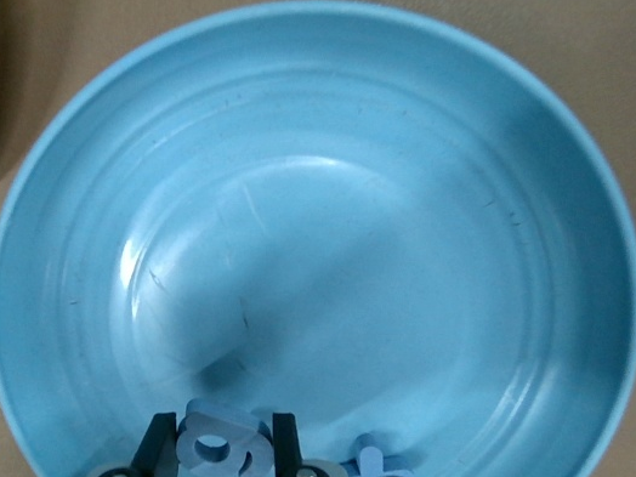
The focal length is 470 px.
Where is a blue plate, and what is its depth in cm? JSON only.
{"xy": [325, 211], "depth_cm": 15.9}
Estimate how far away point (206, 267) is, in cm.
16.6
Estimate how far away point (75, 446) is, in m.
0.168
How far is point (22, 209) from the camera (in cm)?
14.1
